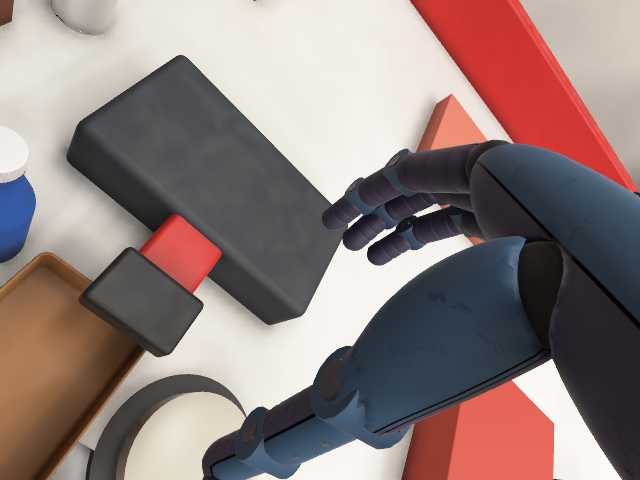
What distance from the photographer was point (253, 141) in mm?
522

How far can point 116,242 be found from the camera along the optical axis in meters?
0.45

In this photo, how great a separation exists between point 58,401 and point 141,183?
22.0cm

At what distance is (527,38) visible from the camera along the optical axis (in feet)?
3.65

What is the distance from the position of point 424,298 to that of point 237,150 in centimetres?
44.9

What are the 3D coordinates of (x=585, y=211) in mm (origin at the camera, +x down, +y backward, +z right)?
(-6, -80, 53)

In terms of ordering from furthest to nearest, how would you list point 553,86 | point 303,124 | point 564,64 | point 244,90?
1. point 564,64
2. point 553,86
3. point 303,124
4. point 244,90

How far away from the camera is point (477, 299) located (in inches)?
3.20

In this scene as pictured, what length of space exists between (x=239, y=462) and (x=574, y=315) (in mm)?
109

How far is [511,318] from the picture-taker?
0.08 metres

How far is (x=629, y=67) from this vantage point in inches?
59.37

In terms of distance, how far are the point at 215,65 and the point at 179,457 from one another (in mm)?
533

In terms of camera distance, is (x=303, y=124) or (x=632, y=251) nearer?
(x=632, y=251)

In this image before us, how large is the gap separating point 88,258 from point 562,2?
5.743 feet

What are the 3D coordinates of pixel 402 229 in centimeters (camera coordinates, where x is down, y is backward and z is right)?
(-0.6, -21.6, 4.4)

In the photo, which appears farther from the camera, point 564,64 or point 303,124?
point 564,64

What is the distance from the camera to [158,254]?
0.41m

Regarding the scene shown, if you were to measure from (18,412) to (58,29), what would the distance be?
1.402ft

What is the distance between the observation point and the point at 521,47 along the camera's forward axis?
3.714 feet

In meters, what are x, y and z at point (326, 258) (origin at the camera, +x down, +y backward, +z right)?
(0.025, -0.539, 0.009)

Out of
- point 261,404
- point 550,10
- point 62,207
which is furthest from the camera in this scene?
point 550,10

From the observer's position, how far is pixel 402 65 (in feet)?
3.31

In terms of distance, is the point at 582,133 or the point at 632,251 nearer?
the point at 632,251
